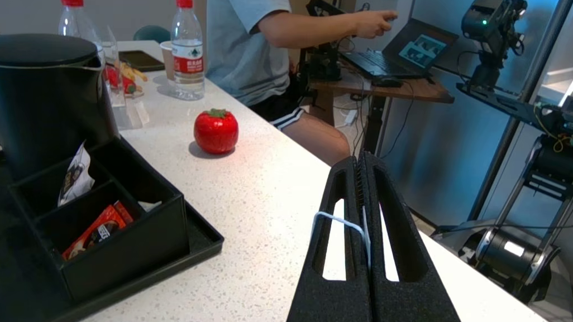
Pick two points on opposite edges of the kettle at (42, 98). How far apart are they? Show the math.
True size ≈ 16.4 cm
Opposite edges: (41, 34), (45, 167)
Apparent size = √((45 − 41)² + (167 − 34)²) = 133 px
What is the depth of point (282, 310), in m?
0.38
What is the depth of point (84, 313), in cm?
33.9
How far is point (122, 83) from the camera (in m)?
0.66
